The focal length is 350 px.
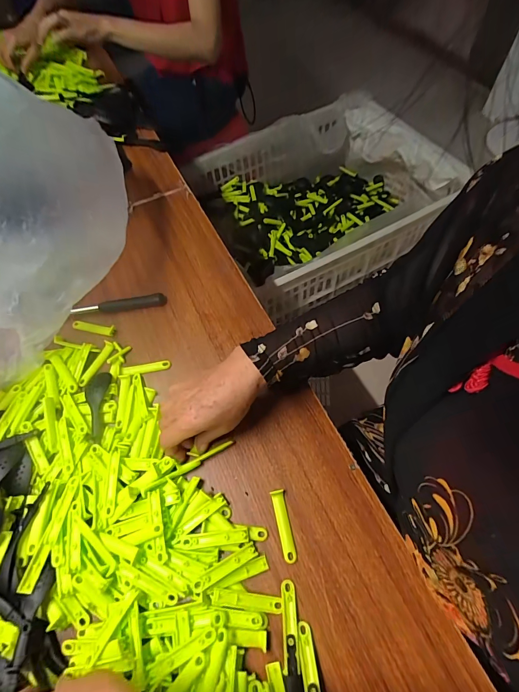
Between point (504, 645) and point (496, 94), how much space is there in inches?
93.72

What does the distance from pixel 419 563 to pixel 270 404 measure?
24.0 centimetres

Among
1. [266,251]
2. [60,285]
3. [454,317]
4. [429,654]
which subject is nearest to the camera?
[454,317]

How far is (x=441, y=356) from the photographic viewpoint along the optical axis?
11.16 inches

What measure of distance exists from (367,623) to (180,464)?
0.265 metres

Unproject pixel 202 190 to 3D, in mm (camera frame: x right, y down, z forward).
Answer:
(-198, -543, 1215)

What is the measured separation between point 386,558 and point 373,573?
2.2 centimetres

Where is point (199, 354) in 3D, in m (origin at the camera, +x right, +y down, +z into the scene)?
(-0.089, 0.012, 0.521)

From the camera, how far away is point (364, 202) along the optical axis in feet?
4.214

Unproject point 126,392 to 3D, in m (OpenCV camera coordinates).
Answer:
(-0.190, 0.067, 0.499)

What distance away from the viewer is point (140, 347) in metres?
0.538

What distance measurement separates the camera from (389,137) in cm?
114.6

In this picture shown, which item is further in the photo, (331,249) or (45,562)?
(331,249)

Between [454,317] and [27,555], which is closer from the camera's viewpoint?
[454,317]

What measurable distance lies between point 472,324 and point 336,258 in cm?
72.7

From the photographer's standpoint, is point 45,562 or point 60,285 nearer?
point 45,562

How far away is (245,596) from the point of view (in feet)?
1.227

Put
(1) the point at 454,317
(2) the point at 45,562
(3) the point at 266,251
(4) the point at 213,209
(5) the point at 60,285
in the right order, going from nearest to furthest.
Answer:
1. (1) the point at 454,317
2. (2) the point at 45,562
3. (5) the point at 60,285
4. (3) the point at 266,251
5. (4) the point at 213,209

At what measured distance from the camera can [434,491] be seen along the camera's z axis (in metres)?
0.254

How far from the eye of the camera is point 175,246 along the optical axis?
0.611m

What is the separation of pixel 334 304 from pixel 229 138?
0.958m

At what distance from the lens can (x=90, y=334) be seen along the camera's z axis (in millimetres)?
553

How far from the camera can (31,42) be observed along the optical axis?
0.764 meters
